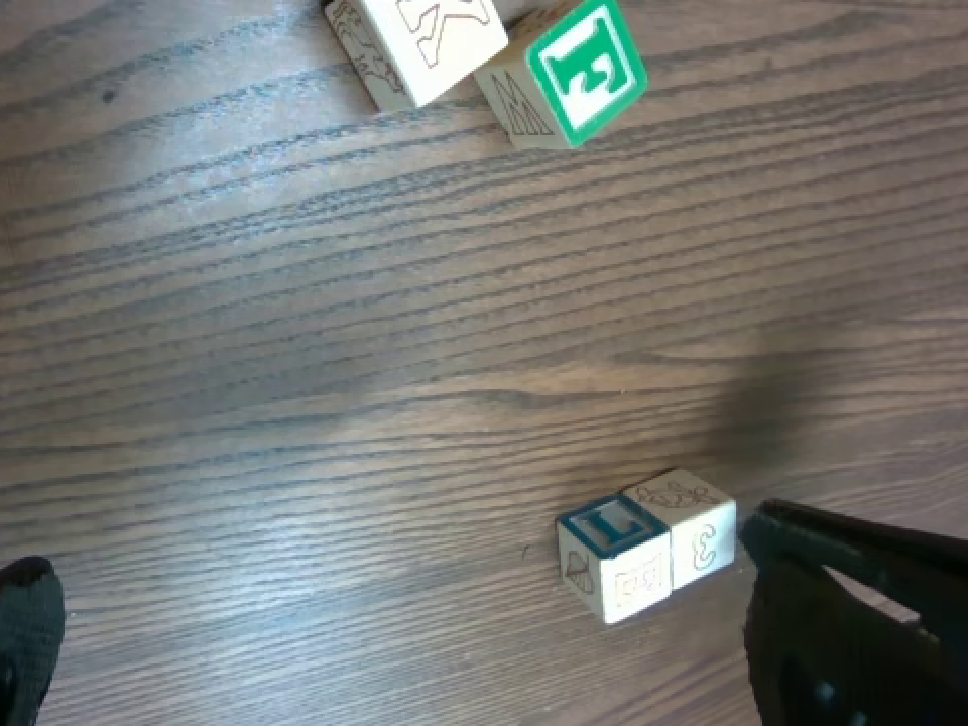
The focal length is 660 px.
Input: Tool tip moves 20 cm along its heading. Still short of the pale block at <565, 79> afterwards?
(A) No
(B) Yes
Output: A
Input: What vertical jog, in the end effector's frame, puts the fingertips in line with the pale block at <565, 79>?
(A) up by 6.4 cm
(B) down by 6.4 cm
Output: A
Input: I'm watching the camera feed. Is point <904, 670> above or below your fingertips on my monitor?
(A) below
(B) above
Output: A
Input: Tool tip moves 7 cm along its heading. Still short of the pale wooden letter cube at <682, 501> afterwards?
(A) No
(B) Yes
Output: B
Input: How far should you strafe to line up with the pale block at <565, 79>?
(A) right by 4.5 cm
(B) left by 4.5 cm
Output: A
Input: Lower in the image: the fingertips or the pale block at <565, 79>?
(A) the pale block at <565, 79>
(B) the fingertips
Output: B
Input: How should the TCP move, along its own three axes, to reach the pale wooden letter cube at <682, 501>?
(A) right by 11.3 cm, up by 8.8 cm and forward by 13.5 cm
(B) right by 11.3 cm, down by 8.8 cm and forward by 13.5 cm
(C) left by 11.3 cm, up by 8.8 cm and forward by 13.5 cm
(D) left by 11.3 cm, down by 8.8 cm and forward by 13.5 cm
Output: B
